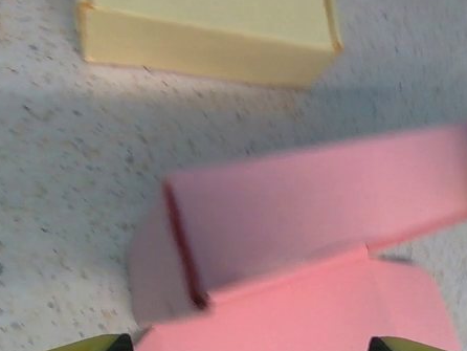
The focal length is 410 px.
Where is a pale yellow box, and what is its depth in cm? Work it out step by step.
Position in the image: (251, 19)
Edge pixels: (76, 21), (336, 21)
Size in the image = 336 − 76 = 260 px
Physical size ≈ 15.2 cm
Depth = focal length × physical size / size in the image = 410 × 15.2 / 260 = 24.0 cm
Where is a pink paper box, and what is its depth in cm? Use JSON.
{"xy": [282, 317], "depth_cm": 23.4}
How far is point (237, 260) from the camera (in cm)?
12.4
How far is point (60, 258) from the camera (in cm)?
20.4
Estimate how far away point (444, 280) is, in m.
0.282
